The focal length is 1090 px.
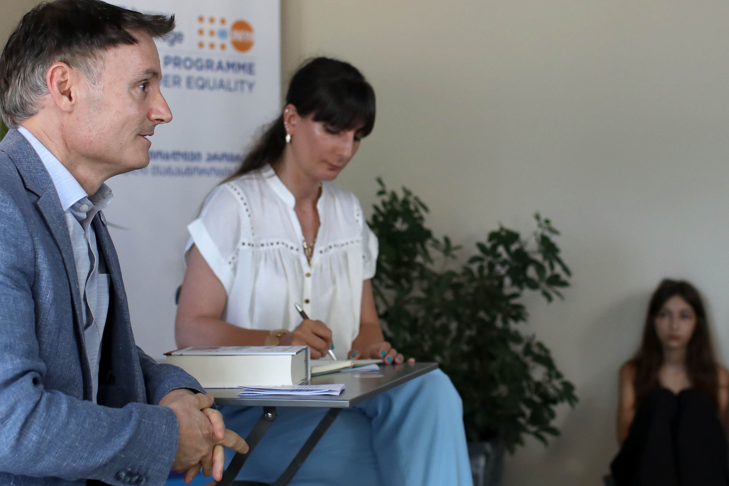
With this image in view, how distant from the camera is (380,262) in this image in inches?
161

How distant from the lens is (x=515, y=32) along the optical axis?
14.9 feet

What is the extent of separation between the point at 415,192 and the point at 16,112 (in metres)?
3.17

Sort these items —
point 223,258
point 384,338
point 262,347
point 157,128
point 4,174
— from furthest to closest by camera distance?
point 157,128 → point 384,338 → point 223,258 → point 262,347 → point 4,174

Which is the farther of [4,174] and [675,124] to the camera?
[675,124]

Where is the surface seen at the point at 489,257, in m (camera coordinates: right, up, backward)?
(0.49, -0.06, -4.28)

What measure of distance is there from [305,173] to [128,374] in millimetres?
1074

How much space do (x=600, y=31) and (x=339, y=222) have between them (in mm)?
2136

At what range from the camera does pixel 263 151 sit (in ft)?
9.01

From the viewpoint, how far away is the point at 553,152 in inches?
178

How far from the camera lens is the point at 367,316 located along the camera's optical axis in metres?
2.82

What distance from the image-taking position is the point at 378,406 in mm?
2339

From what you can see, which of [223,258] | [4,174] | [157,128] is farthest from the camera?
[157,128]

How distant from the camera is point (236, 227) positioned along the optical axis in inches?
101

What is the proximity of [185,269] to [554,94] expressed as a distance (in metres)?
2.35

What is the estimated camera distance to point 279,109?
4418 mm

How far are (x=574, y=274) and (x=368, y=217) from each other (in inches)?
34.9

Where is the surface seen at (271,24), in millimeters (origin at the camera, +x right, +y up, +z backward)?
(-382, 895, -4420)

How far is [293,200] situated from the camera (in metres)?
2.68

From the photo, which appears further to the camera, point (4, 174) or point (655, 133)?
point (655, 133)

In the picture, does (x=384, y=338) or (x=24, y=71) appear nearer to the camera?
(x=24, y=71)

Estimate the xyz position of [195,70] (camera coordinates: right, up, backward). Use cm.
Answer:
(-65, 66, -416)

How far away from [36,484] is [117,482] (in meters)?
0.10
